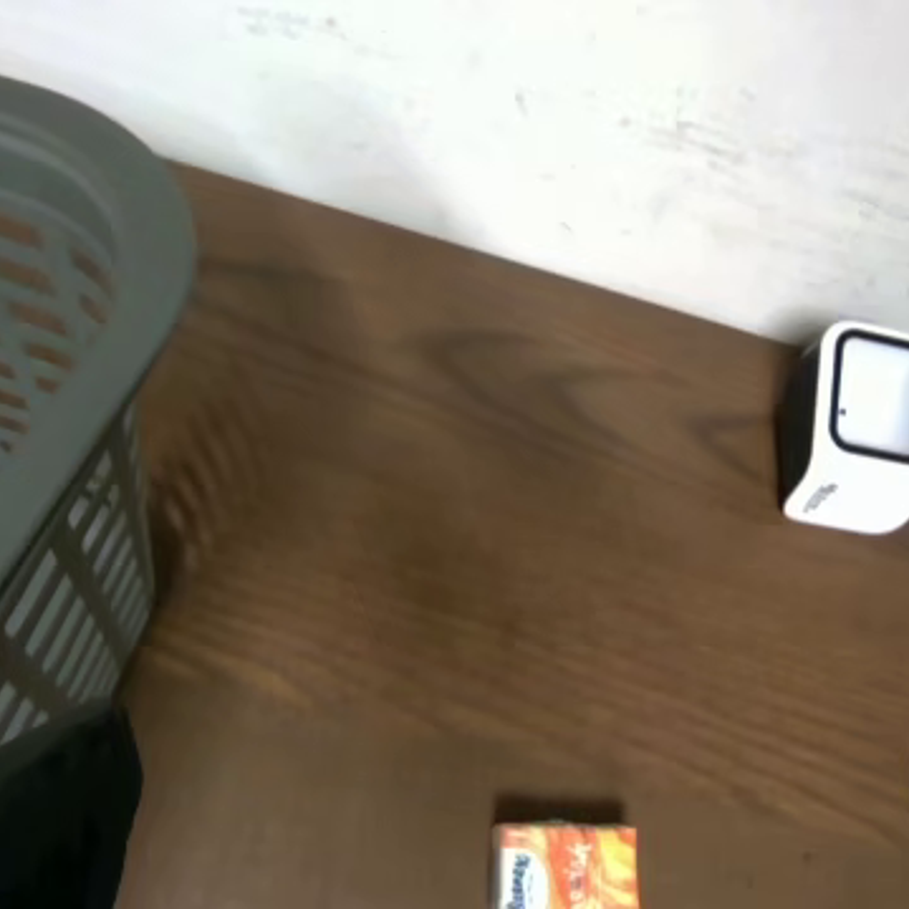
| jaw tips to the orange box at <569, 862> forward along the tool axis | 205 mm. |
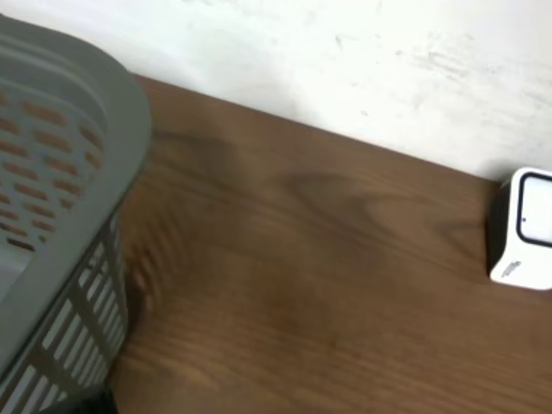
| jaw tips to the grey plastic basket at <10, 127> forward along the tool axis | 266 mm. |
